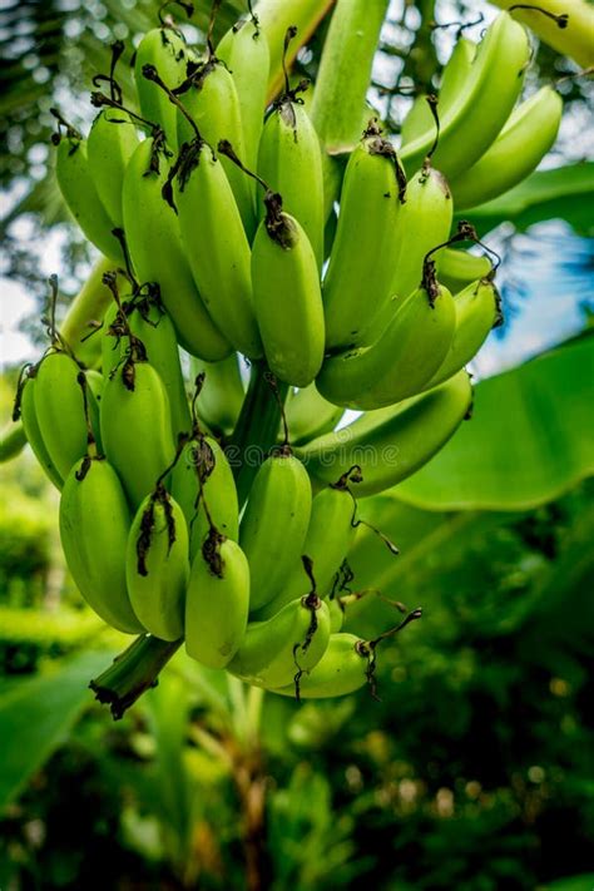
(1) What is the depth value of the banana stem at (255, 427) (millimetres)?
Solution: 649 millimetres, roughly.
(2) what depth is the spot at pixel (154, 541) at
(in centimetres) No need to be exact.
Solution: Around 56 centimetres.
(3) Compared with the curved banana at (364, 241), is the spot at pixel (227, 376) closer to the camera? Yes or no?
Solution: no
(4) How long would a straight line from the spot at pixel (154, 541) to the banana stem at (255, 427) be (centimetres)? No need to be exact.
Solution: Looks like 11 centimetres.
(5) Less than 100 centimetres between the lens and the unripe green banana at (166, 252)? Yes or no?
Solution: yes
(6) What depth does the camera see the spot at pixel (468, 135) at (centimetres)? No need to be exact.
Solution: 67 centimetres, roughly.
